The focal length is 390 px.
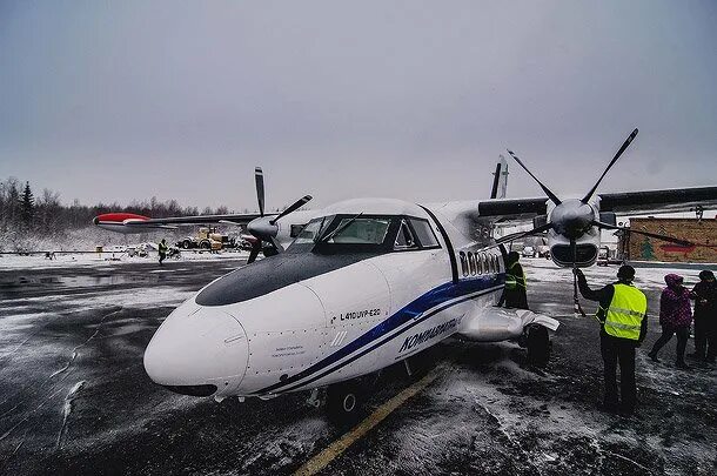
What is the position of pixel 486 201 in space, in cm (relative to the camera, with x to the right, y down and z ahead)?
(244, -70, 744)

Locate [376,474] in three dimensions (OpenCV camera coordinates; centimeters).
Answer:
(16, 211, 348)

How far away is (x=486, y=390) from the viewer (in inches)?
219

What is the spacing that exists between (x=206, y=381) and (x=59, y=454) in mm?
2435

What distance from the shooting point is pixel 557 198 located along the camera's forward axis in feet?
22.1

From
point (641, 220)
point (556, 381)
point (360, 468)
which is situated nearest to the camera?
point (360, 468)

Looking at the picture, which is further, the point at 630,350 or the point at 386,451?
the point at 630,350

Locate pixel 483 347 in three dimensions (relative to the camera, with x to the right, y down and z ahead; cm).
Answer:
(258, 225, 802)

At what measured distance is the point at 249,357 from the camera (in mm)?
2996

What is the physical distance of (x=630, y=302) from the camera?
4.95m

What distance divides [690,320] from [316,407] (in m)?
6.65

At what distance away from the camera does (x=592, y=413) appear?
4.88 meters

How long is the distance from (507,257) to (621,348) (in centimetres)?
450

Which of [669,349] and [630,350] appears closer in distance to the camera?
[630,350]

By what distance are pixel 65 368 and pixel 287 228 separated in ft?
17.1

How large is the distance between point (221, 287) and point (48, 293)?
53.5ft

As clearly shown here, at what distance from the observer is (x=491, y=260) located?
26.9 feet

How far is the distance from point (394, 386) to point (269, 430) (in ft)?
6.66

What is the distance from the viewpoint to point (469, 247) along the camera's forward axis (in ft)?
23.2

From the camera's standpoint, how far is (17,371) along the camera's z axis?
21.1 ft

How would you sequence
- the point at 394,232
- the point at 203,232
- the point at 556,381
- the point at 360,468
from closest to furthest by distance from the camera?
1. the point at 360,468
2. the point at 394,232
3. the point at 556,381
4. the point at 203,232

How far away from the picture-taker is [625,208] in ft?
25.7

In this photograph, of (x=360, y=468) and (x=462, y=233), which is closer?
(x=360, y=468)
